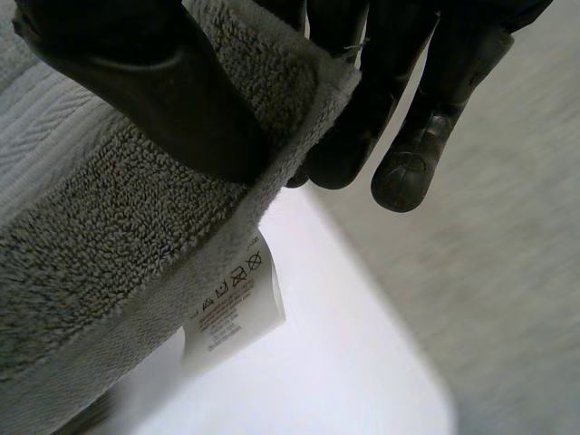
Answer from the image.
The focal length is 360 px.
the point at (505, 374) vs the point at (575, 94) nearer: point at (575, 94)
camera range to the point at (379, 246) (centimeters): 61.9
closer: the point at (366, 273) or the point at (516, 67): point at (516, 67)
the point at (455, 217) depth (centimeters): 55.4
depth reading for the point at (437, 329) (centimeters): 60.0
